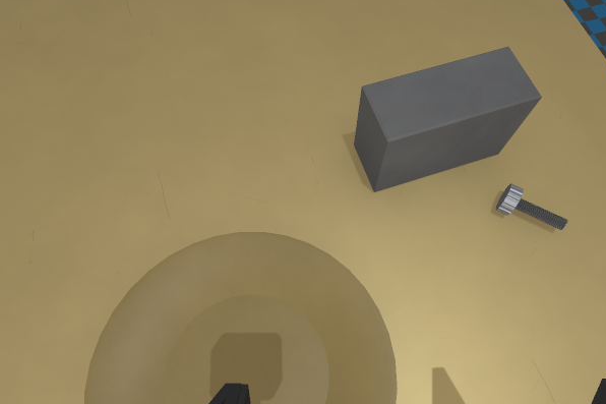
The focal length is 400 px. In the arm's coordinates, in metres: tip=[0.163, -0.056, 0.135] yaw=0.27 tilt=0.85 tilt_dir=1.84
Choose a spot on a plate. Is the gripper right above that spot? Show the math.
Plate: pixel (256, 338)
Spot straight below the gripper: (375, 394)
Error right in the image ~ -0.066 m
Error up in the image ~ 0.031 m
Image right, in the arm's axes = (cos(yaw), sin(yaw)) = (cos(0.27), sin(0.27)) = (0.964, 0.267)
Image up, in the arm's axes = (-sin(yaw), cos(yaw)) = (-0.267, 0.964)
Move = error right * image right + error up * image up = -0.066 * (0.964, 0.267) + 0.031 * (-0.267, 0.964) = (-0.072, 0.012) m
Goal = tip + move = (0.163, -0.056) + (-0.072, 0.012) = (0.091, -0.044) m
Distance to move = sqrt((-0.072)**2 + 0.012**2) = 0.073 m
Lined up (within 0.02 m)? 0.073 >= 0.02, so no
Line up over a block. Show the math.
Block: pixel (441, 117)
Spot straight below the gripper: (375, 394)
Error right in the image ~ 0.038 m
Error up in the image ~ 0.142 m
Image right, in the arm's axes = (cos(yaw), sin(yaw)) = (cos(0.27), sin(0.27)) = (0.964, 0.267)
Image up, in the arm's axes = (-sin(yaw), cos(yaw)) = (-0.267, 0.964)
Move = error right * image right + error up * image up = 0.038 * (0.964, 0.267) + 0.142 * (-0.267, 0.964) = (-0.001, 0.147) m
Goal = tip + move = (0.163, -0.056) + (-0.001, 0.147) = (0.162, 0.091) m
Distance to move = sqrt((-0.001)**2 + 0.147**2) = 0.147 m
Lined up to begin with (within 0.02 m)? 0.147 >= 0.02, so no
